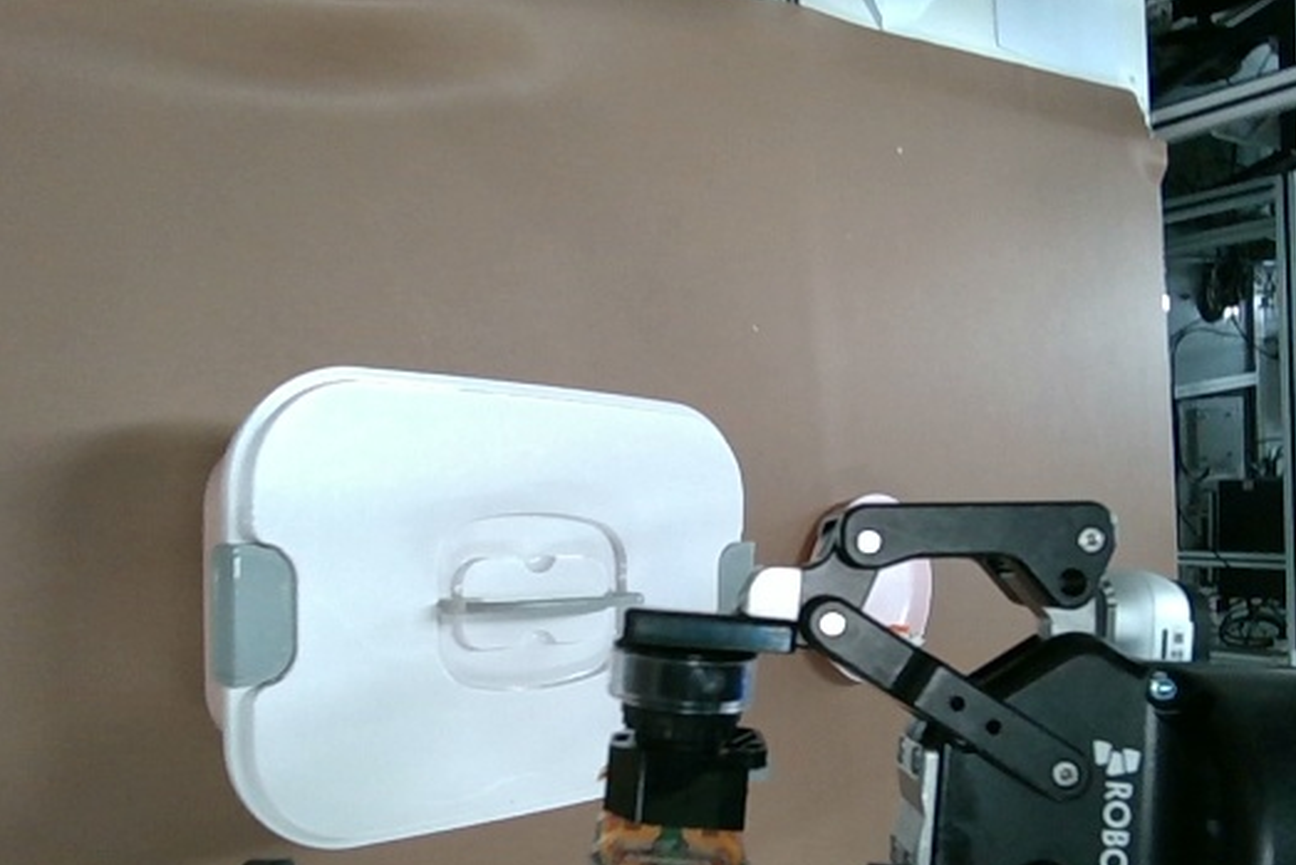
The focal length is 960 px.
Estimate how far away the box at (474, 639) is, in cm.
51.2
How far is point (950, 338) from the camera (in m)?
1.034
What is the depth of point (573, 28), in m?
0.720
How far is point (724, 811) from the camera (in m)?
0.240
